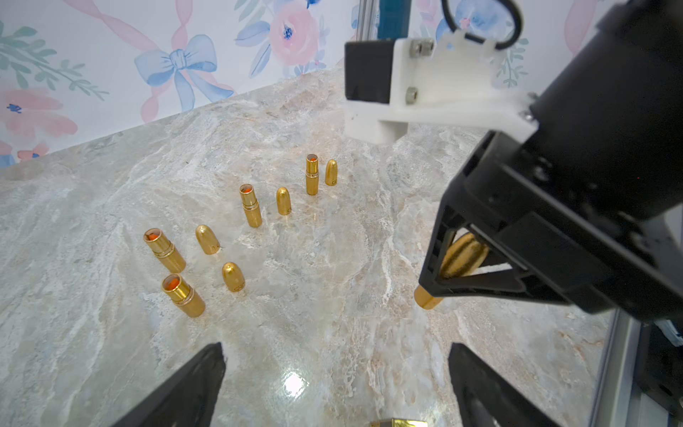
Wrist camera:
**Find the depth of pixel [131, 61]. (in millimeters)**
411 millimeters

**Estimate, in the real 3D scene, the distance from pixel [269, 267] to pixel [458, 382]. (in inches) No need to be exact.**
9 inches

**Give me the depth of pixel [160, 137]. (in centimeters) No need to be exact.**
43 centimeters

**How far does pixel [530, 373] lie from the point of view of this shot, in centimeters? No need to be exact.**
24 centimeters

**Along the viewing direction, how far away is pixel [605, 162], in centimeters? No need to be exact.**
8 centimeters

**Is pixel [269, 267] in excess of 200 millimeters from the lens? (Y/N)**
Y

